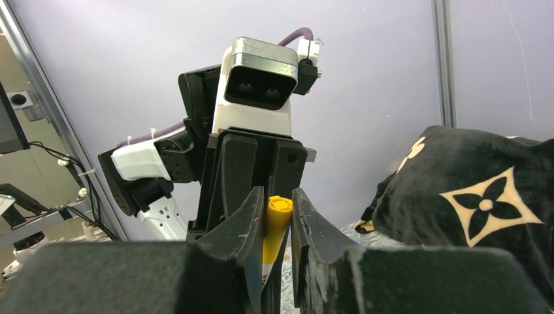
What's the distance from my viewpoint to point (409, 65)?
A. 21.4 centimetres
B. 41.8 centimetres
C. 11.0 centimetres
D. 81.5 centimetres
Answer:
D.
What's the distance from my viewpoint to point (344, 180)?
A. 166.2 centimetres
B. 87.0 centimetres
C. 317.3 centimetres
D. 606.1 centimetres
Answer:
B.
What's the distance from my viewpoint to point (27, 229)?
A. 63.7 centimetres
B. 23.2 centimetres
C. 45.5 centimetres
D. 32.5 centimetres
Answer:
A.
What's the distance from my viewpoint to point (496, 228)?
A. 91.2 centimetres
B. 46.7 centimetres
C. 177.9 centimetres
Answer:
B.
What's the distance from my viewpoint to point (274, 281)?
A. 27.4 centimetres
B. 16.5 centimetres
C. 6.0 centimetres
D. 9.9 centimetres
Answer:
B.
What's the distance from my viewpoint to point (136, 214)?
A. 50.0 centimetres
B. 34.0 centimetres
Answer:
A.
